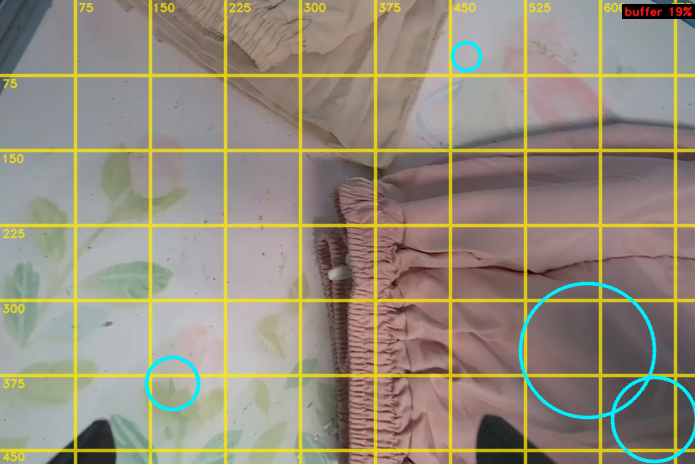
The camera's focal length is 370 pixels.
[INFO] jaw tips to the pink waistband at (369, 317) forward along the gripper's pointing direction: 13.1 centimeters.
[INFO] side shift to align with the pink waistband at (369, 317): 5.2 centimeters to the right.
